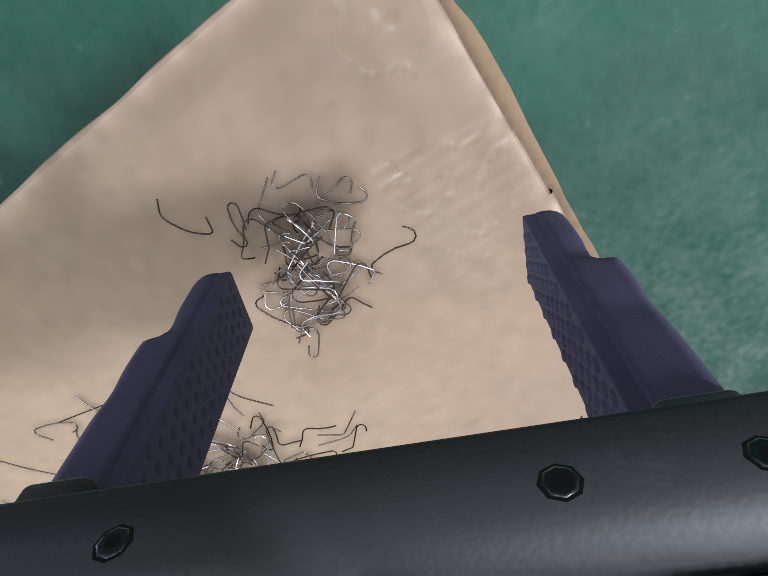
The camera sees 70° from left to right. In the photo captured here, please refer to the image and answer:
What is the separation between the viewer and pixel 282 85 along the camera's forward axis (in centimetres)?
24.1

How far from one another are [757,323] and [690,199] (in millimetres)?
376

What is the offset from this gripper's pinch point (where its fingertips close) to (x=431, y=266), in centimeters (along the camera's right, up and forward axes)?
(2.6, 0.8, 13.5)

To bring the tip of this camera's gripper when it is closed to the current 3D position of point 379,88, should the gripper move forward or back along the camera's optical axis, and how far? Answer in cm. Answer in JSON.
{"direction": "forward", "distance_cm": 8.9}

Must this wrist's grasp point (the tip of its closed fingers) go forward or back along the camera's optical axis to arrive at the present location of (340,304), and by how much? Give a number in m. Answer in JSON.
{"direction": "forward", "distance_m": 0.136}

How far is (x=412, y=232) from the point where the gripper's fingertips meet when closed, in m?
0.128

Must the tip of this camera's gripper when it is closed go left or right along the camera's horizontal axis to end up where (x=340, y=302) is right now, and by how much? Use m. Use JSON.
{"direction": "left", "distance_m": 0.022}

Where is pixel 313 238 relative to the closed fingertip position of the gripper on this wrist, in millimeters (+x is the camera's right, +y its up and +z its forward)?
(-34, 21, 122)

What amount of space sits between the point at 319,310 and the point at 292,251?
4.2 centimetres

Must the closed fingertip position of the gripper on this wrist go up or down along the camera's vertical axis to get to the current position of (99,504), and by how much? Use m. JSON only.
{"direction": "down", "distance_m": 0.031}

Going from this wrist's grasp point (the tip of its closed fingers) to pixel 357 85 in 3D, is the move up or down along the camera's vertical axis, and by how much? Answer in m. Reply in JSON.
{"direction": "up", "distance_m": 0.086}

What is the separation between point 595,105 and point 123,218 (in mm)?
921

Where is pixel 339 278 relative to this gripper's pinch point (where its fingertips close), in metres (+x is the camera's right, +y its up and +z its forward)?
(-0.023, 0.001, 0.139)

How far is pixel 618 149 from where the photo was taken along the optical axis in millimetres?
1023

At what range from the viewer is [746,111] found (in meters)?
0.987

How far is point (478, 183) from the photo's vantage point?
264mm

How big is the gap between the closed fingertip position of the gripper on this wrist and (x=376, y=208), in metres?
0.124

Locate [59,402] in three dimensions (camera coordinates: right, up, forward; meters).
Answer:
(-0.200, -0.071, 0.337)

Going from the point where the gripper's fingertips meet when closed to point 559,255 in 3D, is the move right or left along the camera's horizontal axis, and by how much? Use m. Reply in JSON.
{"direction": "right", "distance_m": 0.040}

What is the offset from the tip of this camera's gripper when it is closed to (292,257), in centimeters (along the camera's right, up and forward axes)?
(-4.6, 1.2, 12.8)
